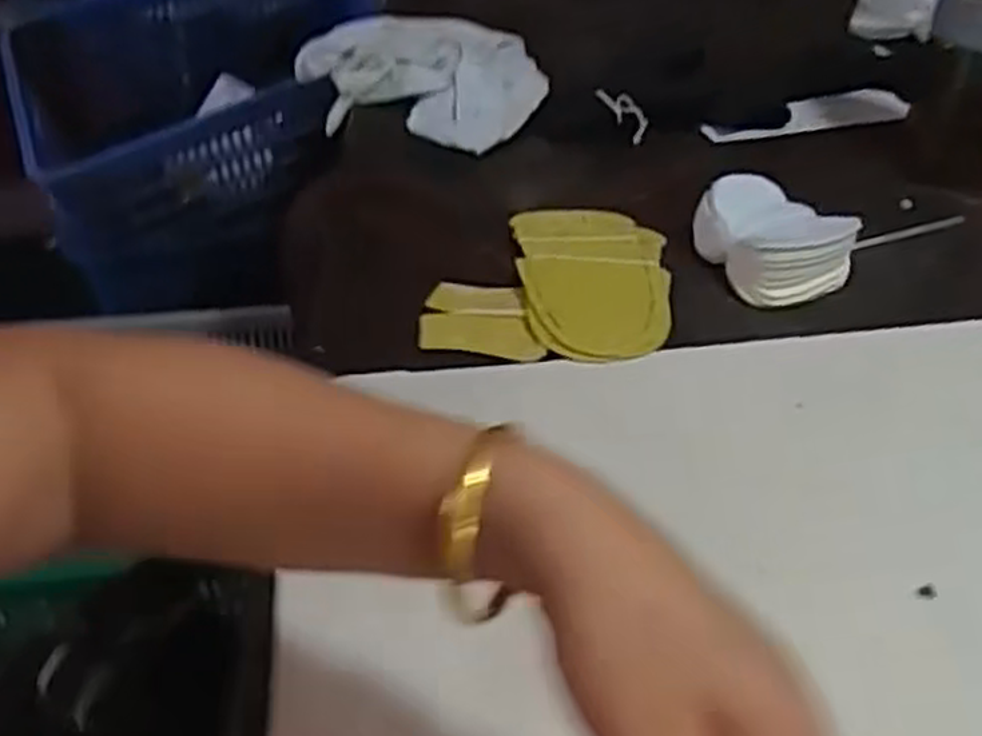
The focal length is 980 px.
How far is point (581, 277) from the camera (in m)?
0.655
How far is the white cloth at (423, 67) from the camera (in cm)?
94.1
